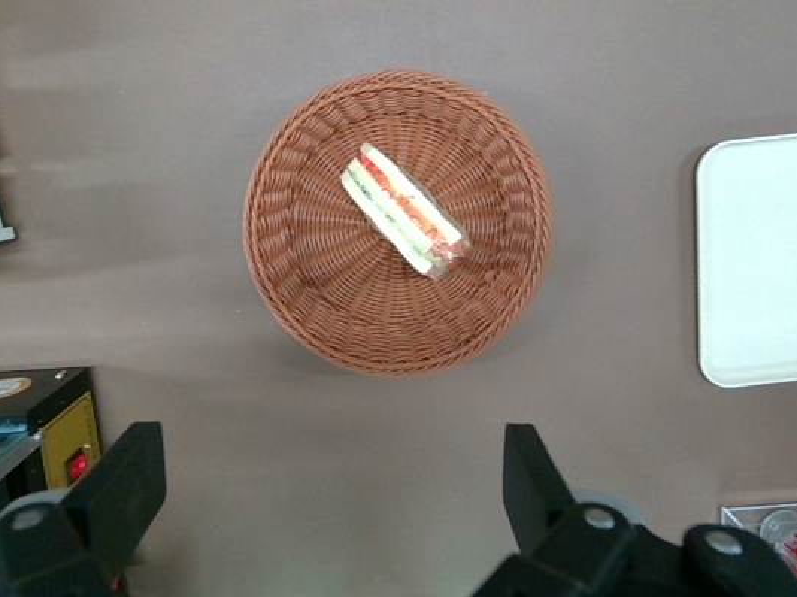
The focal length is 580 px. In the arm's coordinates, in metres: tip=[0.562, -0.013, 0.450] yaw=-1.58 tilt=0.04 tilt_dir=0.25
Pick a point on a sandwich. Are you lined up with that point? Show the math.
Sandwich: at (406, 211)
Spot straight below the gripper: (371, 241)
Offset right in the picture ≈ 0.033 m
Offset up in the picture ≈ 0.037 m
Picture right, in the arm's axes = (cos(yaw), sin(yaw)) = (cos(-1.58), sin(-1.58)) = (-0.009, -1.000)
Picture up, in the arm's axes = (-sin(yaw), cos(yaw)) = (1.000, -0.009)
Move = offset right × picture right + offset up × picture up = 0.033 × (-0.009, -1.000) + 0.037 × (1.000, -0.009) = (0.037, -0.033) m
New position = tip + move = (0.562, -0.013) + (0.037, -0.033) = (0.599, -0.046) m
Distance to move = √(0.037² + (-0.033)²) = 0.050 m
Lined up (within 0.02 m)? 0.050 ≥ 0.02, so no
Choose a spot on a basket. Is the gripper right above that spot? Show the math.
Basket: at (305, 269)
Spot straight below the gripper: (371, 241)
Offset right in the picture ≈ -0.070 m
Offset up in the picture ≈ -0.029 m
Picture right, in the arm's axes = (cos(yaw), sin(yaw)) = (cos(-1.58), sin(-1.58)) = (-0.009, -1.000)
Picture up, in the arm's axes = (-sin(yaw), cos(yaw)) = (1.000, -0.009)
Move = offset right × picture right + offset up × picture up = -0.070 × (-0.009, -1.000) + (-0.029) × (1.000, -0.009) = (-0.028, 0.070) m
New position = tip + move = (0.562, -0.013) + (-0.028, 0.070) = (0.534, 0.057) m
Distance to move = √((-0.028)² + 0.070²) = 0.075 m
Lined up (within 0.02 m)? 0.075 ≥ 0.02, so no
